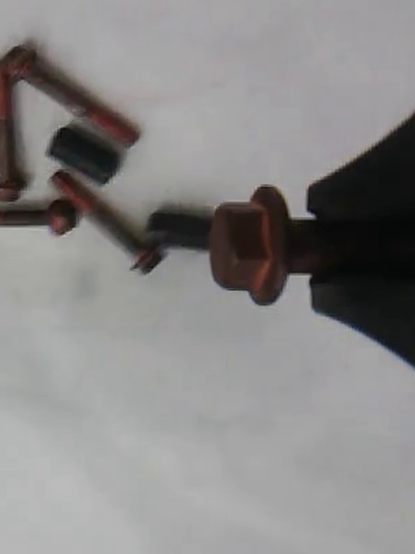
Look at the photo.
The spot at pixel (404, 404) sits 38.6 cm from the camera.
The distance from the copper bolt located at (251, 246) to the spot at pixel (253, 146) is 24.4 cm.
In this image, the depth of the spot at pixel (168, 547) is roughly 48.4 cm.
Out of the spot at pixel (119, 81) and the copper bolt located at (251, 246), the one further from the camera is the spot at pixel (119, 81).
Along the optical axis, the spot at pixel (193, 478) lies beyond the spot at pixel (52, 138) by 9.1 cm.
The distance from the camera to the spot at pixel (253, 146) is 33.7 cm.
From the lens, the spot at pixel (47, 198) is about 37.7 cm away.
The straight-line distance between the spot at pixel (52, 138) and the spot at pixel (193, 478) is 23.9 cm.
